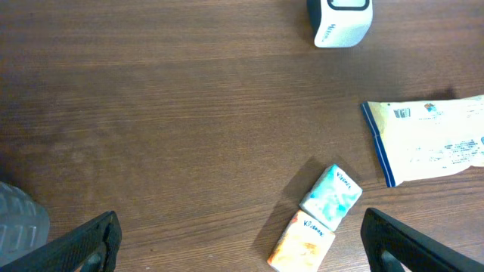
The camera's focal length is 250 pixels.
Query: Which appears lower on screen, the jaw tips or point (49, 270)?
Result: Point (49, 270) is lower in the image.
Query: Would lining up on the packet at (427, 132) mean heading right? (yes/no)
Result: yes
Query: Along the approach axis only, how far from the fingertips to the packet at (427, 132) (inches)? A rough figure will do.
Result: Something like 11 in.
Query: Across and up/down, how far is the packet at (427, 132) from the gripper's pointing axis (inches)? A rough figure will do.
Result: Move 11 in right and 4 in down.
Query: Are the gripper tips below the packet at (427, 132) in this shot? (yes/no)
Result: Yes.
